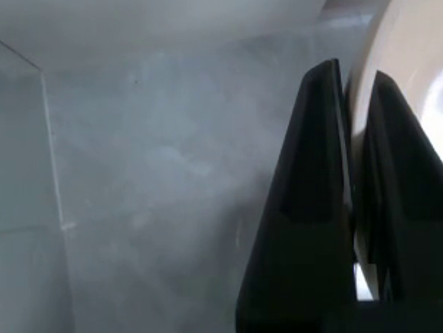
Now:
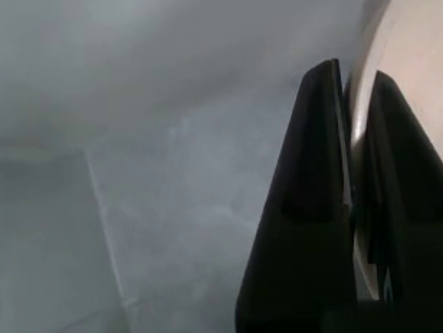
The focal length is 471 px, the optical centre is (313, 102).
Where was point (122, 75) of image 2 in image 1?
[125, 0]
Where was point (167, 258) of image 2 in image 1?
[111, 190]
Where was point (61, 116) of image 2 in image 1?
[53, 29]
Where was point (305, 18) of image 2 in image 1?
out of view
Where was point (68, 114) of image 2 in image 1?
[59, 30]
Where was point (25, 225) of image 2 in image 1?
out of view
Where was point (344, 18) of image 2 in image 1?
out of view
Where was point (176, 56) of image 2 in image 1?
out of view
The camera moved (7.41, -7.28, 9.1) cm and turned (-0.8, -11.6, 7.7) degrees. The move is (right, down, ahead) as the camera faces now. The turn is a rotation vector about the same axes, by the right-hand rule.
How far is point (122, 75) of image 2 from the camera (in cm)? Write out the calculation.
Match in image 1: (125, 0)
Lens distortion: small
Corrected for the turn = (125, 0) rotated by (0.8, 11.6, -7.7) degrees = (217, 18)
Parallax in x = 217 - 122 = 95 px
Pixels from centre = 217 - 313 = -96 px
Depth = (focal length · move right - pixels from centre · move ahead) / parallax = (471 · 7.41 - (-96) · 9.1) / 95 = (3490.11 - (-873.6)) / 95 = 4363.71 / 95 = 45.9 cm
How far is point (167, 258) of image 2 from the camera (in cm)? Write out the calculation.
Match in image 1: (111, 190)
Lens distortion: small
Corrected for the turn = (111, 190) rotated by (0.8, 11.6, -7.7) degrees = (228, 197)
Parallax in x = 228 - 167 = 61 px
Pixels from centre = 228 - 313 = -85 px
Depth = (focal length · move right - pixels from centre · move ahead) / parallax = (471 · 7.41 - (-85) · 9.1) / 61 = (3490.11 - (-773.5)) / 61 = 4263.61 / 61 = 69.9 cm
